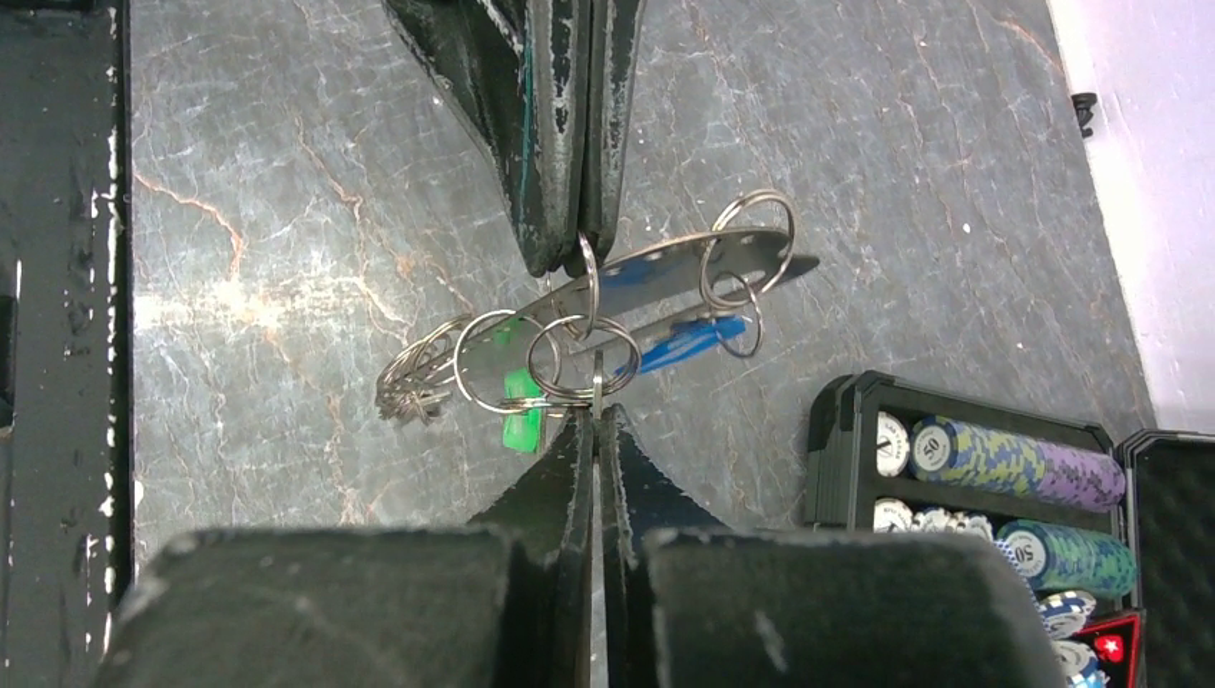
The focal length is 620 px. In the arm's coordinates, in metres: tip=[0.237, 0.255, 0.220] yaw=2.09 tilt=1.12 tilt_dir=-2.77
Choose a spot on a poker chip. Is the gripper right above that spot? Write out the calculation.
Poker chip: pixel (1065, 609)
Going straight down, the gripper lands at: (492, 453)
Error right in the image ≈ 0.315 m
Error up in the image ≈ -0.089 m
Image right, in the arm's axes = (cos(yaw), sin(yaw)) = (cos(2.09), sin(2.09)) = (-0.496, 0.868)
Image up, in the arm's axes = (-sin(yaw), cos(yaw)) = (-0.868, -0.496)
Move = error right · image right + error up · image up = 0.315 · (-0.496, 0.868) + (-0.089) · (-0.868, -0.496) = (-0.079, 0.318) m
Target = tip + move = (0.237, 0.255) + (-0.079, 0.318) = (0.158, 0.573) m
Distance to move = √((-0.079)² + 0.318²) = 0.328 m
Lined up (within 0.02 m)? 0.328 ≥ 0.02, so no
